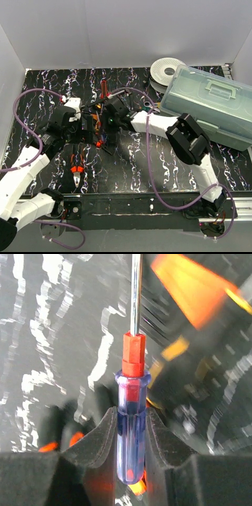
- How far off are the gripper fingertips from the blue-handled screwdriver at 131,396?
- About 2.4 cm
